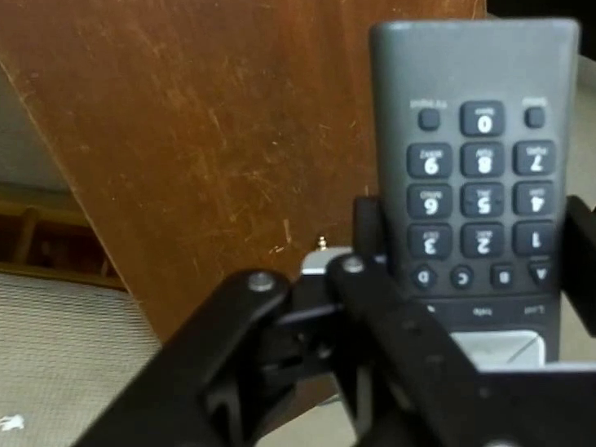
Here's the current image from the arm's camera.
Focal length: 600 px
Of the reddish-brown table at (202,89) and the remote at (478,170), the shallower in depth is the remote.
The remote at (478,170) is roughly 1.8 inches across.
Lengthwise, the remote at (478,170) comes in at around 3.2 inches.
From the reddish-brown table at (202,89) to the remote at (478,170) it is 13.8 inches.
